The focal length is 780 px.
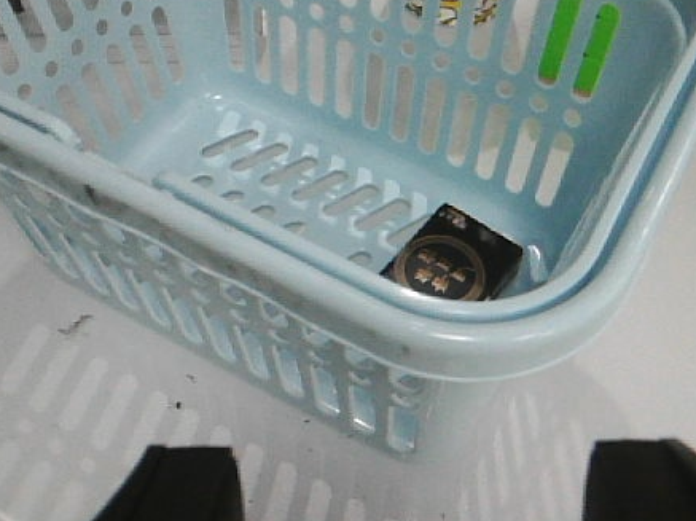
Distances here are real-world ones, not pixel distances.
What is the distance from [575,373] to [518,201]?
104mm

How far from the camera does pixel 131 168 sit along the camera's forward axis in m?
0.478

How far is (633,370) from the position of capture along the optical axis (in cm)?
41.2

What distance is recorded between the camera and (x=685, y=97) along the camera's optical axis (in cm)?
26.9

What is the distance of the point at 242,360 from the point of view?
376 millimetres

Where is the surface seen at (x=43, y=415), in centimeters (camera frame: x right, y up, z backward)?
(-15.0, -7.7, -39.8)

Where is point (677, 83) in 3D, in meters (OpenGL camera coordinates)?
(0.116, 0.062, -0.273)

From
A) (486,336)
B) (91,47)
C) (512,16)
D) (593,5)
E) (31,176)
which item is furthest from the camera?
(91,47)

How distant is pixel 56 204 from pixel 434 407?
6.90 inches

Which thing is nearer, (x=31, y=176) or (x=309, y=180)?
(x=31, y=176)

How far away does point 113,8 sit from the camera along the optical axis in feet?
1.394

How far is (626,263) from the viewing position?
0.227m

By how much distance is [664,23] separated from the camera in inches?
12.71

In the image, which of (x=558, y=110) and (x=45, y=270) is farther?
(x=45, y=270)

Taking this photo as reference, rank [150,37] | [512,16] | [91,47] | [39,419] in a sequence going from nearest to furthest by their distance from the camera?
[512,16]
[39,419]
[91,47]
[150,37]

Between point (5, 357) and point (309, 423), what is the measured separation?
0.161 meters

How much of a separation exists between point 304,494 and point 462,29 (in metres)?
0.239

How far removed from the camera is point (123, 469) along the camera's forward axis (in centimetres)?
38.2

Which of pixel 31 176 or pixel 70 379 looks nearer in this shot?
pixel 31 176

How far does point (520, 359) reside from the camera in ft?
0.714

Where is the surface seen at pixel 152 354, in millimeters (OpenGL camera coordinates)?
(-102, -49, -417)

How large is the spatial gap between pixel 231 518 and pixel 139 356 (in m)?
0.326

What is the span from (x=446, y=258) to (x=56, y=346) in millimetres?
209
